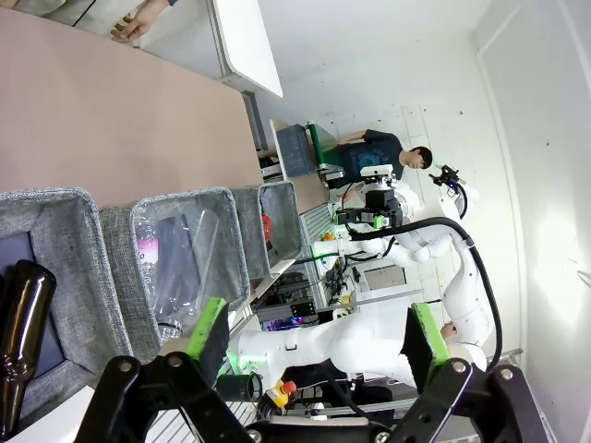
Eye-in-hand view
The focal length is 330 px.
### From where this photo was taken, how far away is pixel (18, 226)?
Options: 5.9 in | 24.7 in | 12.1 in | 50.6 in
12.1 in

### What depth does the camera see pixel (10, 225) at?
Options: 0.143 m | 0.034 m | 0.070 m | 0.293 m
0.293 m

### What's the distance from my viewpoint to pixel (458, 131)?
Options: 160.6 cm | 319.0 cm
319.0 cm

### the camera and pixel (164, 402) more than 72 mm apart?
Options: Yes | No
Yes

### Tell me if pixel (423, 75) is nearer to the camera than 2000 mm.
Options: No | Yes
No

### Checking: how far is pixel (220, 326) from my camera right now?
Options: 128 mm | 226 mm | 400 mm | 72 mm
128 mm

